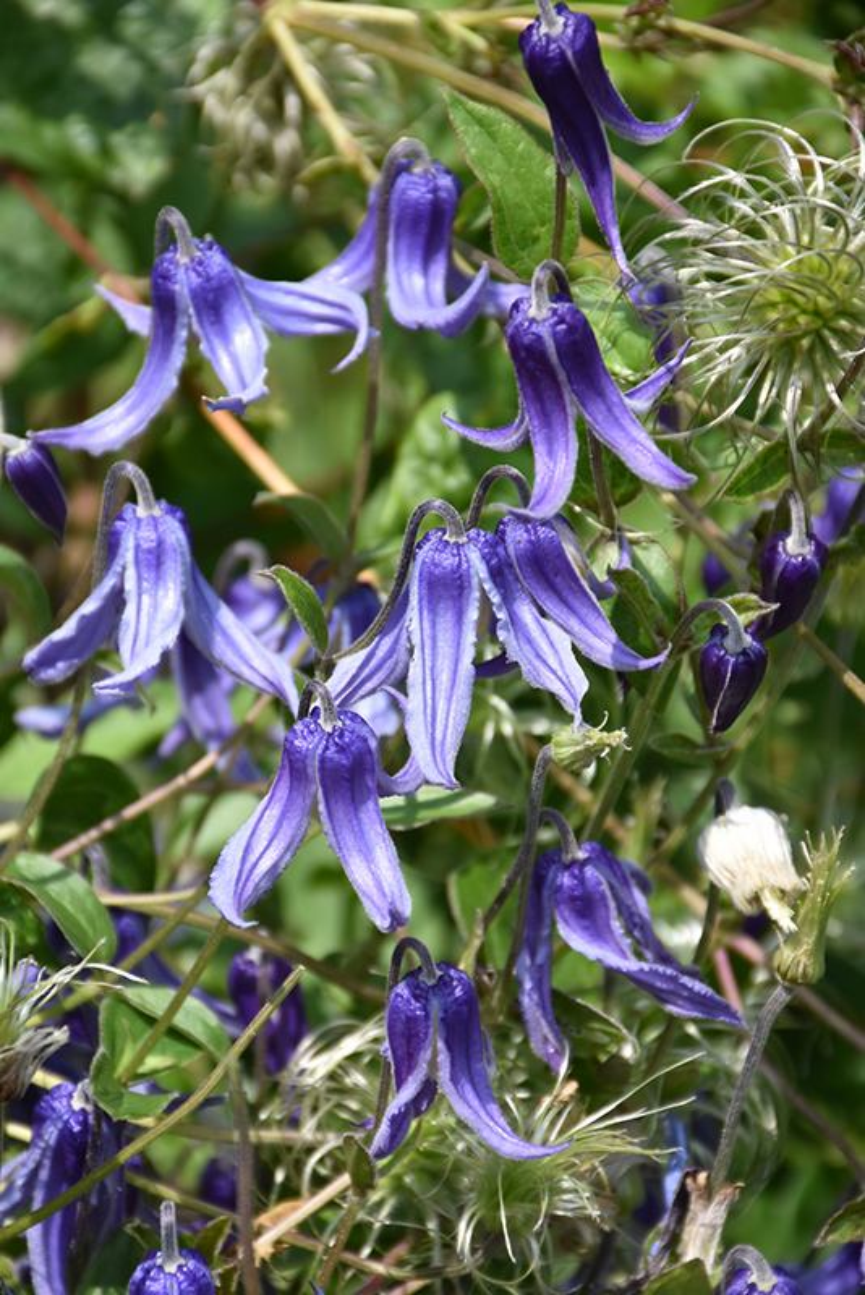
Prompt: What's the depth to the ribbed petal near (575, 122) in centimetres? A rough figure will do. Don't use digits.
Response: thirty-two centimetres

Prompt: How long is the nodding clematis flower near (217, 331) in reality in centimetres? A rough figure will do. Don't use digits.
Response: six centimetres

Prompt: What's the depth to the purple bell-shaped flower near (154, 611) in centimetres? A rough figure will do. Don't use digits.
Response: thirty-three centimetres

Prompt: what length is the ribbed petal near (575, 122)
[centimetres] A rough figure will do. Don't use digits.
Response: four centimetres

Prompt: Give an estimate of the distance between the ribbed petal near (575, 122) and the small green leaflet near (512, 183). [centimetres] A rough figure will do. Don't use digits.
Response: three centimetres

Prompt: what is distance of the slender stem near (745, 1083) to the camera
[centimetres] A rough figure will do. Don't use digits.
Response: thirty-two centimetres

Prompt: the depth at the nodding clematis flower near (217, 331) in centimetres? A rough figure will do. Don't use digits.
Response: thirty-five centimetres

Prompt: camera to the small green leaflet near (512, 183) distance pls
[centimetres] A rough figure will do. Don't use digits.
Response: thirty-six centimetres

